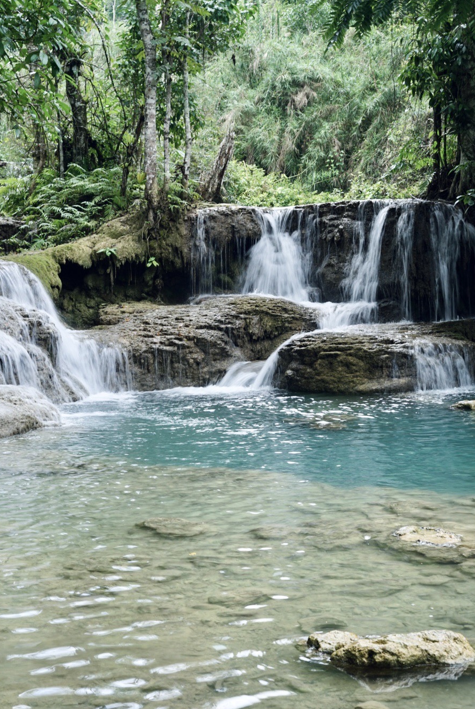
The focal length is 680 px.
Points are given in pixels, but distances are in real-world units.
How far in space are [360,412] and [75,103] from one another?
39.3ft

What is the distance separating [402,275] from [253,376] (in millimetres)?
4534

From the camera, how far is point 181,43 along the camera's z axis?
15.0 m

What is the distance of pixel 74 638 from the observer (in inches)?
108

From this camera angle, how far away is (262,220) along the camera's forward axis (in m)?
16.0

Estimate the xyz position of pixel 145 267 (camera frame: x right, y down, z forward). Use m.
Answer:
(-2.06, -1.95, 15.22)

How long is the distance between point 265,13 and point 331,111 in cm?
609

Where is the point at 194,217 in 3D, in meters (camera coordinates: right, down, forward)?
(-1.01, -3.16, 15.65)

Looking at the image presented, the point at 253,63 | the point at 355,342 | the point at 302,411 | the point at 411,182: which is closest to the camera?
the point at 302,411

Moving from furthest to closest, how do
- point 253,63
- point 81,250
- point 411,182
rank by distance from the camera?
point 253,63, point 411,182, point 81,250

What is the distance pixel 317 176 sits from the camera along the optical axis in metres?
24.9

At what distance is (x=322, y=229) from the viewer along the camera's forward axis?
15.7 metres

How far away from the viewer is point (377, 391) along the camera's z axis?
11.1 meters

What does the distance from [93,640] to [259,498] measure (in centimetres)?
251

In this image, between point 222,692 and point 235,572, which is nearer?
point 222,692

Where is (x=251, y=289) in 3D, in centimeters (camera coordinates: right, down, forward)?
(32, -153, 1606)

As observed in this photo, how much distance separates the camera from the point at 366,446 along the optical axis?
7.20 meters

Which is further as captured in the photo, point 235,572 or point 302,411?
point 302,411

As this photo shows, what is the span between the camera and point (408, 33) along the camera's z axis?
74.6 ft

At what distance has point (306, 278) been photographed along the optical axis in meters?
15.9

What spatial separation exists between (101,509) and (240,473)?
62.4 inches

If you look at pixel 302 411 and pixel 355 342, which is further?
pixel 355 342

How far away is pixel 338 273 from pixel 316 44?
16.1 meters
